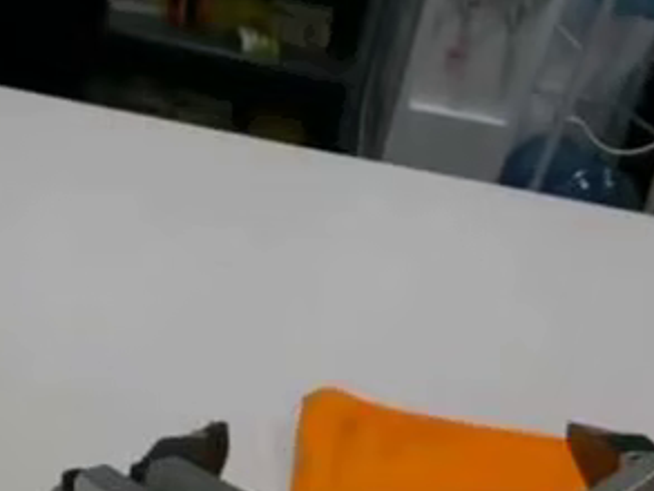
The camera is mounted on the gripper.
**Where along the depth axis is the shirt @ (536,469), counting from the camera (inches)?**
13 in.

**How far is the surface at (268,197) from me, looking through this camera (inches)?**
Its depth is about 19 in.

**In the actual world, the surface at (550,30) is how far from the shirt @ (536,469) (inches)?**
56 in

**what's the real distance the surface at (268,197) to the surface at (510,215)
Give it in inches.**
I get 7 in.

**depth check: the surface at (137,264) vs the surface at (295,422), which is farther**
The farther one is the surface at (137,264).

